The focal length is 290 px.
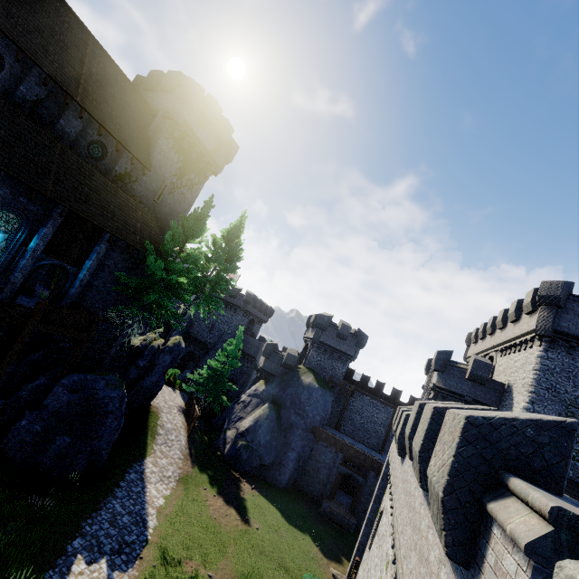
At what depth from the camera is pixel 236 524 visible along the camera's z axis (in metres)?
19.3

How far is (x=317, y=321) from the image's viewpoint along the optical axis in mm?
35469

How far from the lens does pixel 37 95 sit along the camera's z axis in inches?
623

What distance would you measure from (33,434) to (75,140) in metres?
17.2

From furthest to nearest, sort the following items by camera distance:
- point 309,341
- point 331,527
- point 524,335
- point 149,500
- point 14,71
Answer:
point 309,341, point 331,527, point 524,335, point 149,500, point 14,71

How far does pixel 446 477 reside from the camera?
4.04m

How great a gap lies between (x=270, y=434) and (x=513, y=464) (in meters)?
27.6

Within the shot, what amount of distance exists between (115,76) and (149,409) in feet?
87.4

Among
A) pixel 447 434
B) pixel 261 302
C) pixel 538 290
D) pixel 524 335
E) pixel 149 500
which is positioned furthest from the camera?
pixel 261 302

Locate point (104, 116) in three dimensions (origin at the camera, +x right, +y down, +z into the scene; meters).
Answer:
(-12.16, -11.39, 19.03)

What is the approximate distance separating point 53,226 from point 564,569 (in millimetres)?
20603

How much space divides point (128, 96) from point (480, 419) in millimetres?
28538

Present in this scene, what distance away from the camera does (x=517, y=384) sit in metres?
21.0

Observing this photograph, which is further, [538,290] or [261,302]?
[261,302]

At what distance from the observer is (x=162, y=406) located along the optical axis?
27.8 metres

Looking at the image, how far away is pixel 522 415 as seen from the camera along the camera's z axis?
4.22 m

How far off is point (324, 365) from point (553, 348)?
21.5 meters

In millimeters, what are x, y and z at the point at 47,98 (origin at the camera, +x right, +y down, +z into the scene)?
(-13675, -10813, 16359)

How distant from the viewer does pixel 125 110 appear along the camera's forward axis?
2123cm

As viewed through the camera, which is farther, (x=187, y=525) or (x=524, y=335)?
(x=524, y=335)

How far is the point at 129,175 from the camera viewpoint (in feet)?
71.5

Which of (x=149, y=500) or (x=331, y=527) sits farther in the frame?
(x=331, y=527)

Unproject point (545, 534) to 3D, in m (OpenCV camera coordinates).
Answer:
(2.33, 2.22, 2.63)
